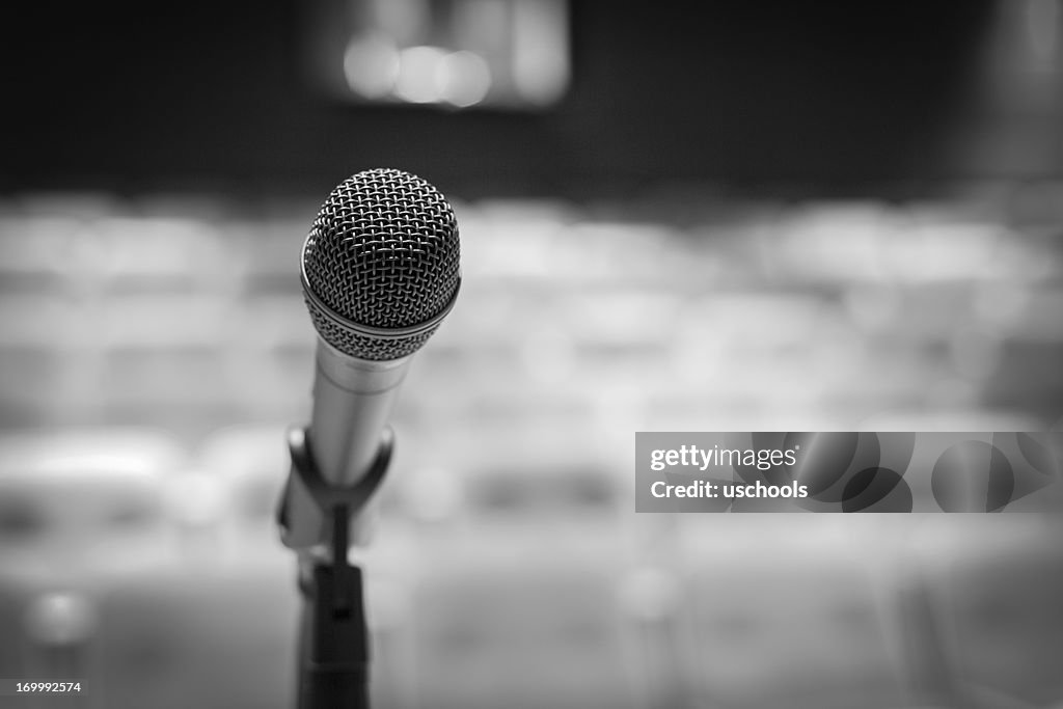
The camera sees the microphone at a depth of 44.7 centimetres.
